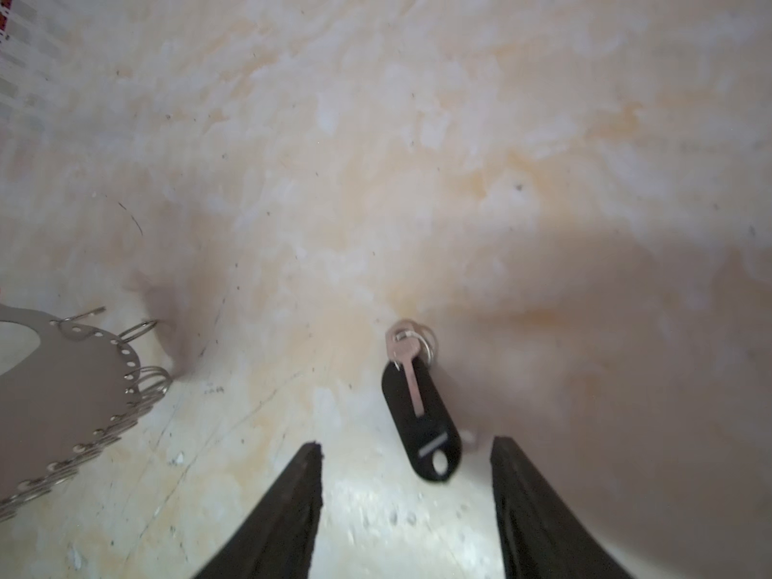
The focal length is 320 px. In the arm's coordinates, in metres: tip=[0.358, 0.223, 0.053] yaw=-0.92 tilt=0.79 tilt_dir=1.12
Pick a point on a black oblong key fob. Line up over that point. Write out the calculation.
Black oblong key fob: pixel (421, 421)
Going straight down, the gripper lands at: (433, 445)
Offset right in the picture ≈ -0.005 m
Offset up in the picture ≈ 0.006 m
Picture right, in the arm's axes = (cos(yaw), sin(yaw)) = (cos(-0.92), sin(-0.92)) = (0.606, -0.796)
Picture up, in the arm's axes = (-sin(yaw), cos(yaw)) = (0.796, 0.606)
Move = offset right · picture right + offset up · picture up = -0.005 · (0.606, -0.796) + 0.006 · (0.796, 0.606) = (0.002, 0.008) m
New position = tip + move = (0.358, 0.223) + (0.002, 0.008) = (0.360, 0.231) m
Distance to move = √(0.002² + 0.008²) = 0.008 m
Lined up already (within 0.02 m)? 0.008 < 0.02, so yes
